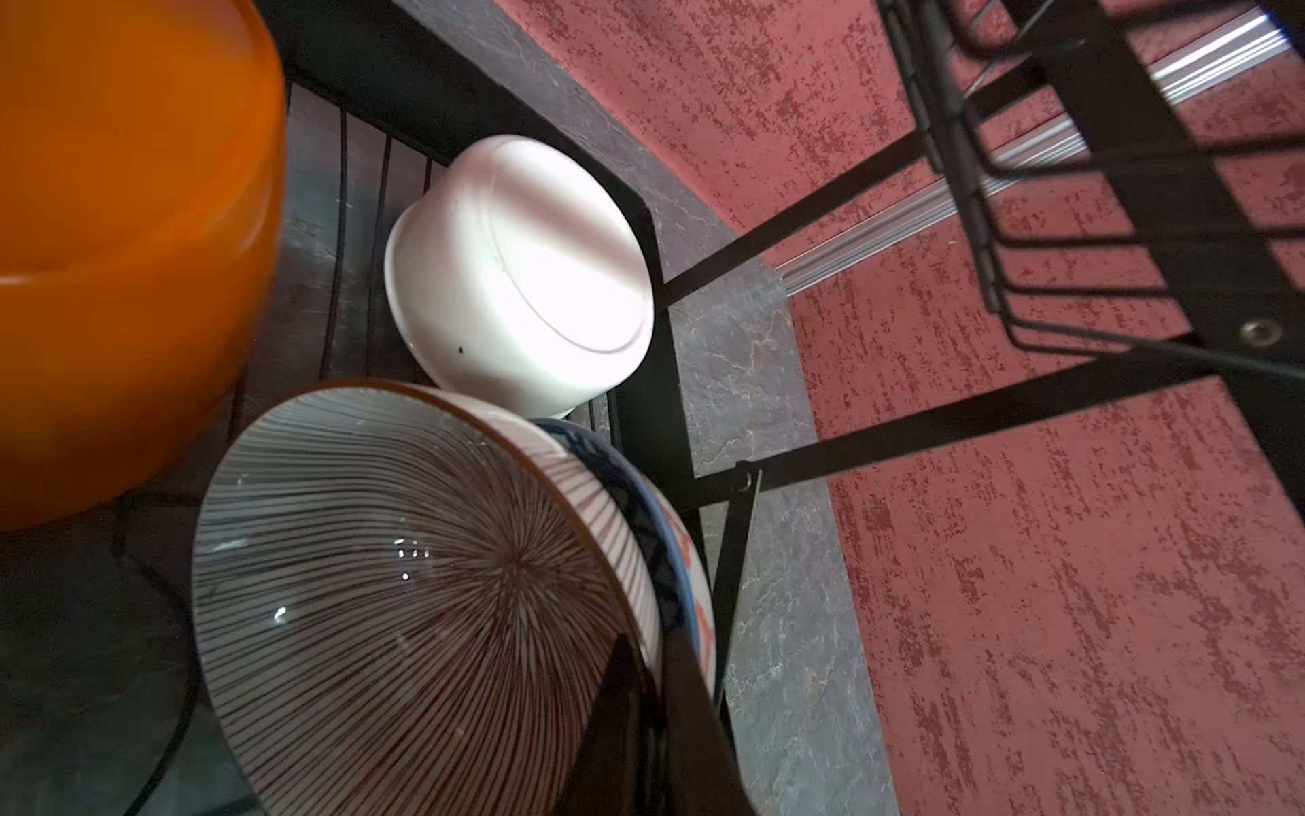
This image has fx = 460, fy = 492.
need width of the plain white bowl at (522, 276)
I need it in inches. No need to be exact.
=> 4 in
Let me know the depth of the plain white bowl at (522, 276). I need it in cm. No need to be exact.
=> 16 cm
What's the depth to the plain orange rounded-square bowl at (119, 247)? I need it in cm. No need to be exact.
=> 6 cm
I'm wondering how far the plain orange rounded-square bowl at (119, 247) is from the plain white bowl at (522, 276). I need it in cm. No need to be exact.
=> 10 cm
